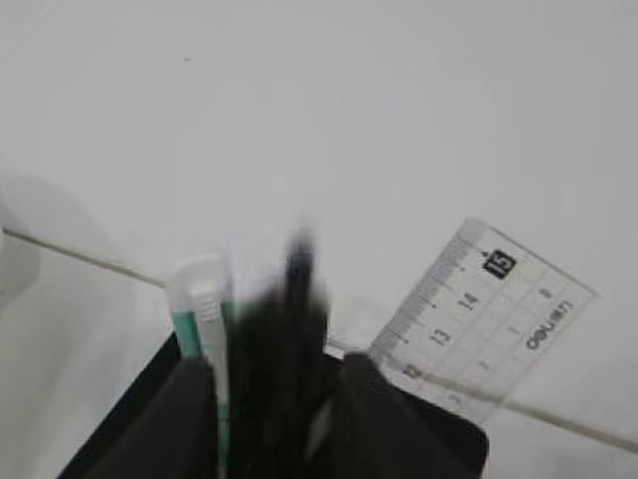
Let me know the depth of point (581, 50). Reply in plain English.
Answer: Looks like 45.6 centimeters.
Point (105, 425) or point (39, 280), which one's closer? Reply in plain English.
Answer: Point (105, 425) is nearer.
In this picture, how far from the camera is point (66, 65)? Reply in plain English.
Answer: The camera is 42.6 centimeters from point (66, 65).
Say which is nearer to the lens: point (457, 352) or point (65, 272). Reply in plain English.
Answer: Point (457, 352) is closest.
Camera distance of point (18, 451)? Reply in plain English.
Answer: Maybe 25.8 centimeters.
If you stretched a string from point (65, 272) straight to point (105, 425), how long would it be? Reply in plain English.
Answer: Around 17.3 centimeters, point to point.
how far is it point (39, 280) to point (457, 352)
Reply in plain English.
Answer: Roughly 21.8 centimeters in a straight line.
